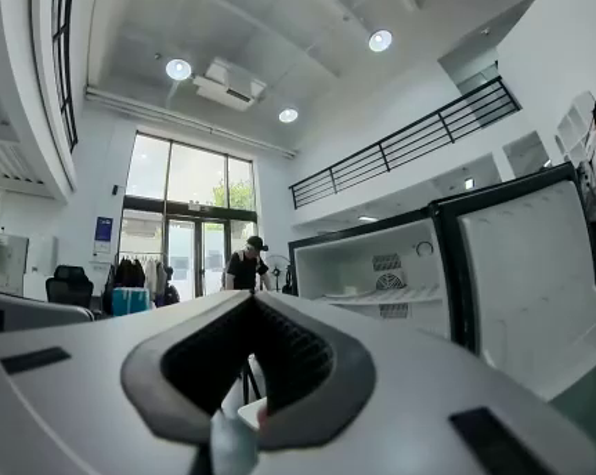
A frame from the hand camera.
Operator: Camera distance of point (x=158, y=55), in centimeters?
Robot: Approximately 249.5 centimeters.
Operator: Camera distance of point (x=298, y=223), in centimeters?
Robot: Approximately 572.5 centimeters.
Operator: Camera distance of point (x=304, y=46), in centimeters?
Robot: Approximately 325.9 centimeters.
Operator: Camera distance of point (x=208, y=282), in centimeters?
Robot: Approximately 428.3 centimeters.
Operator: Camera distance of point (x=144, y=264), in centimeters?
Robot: Approximately 323.2 centimeters.
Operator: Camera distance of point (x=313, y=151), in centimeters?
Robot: Approximately 532.6 centimeters.
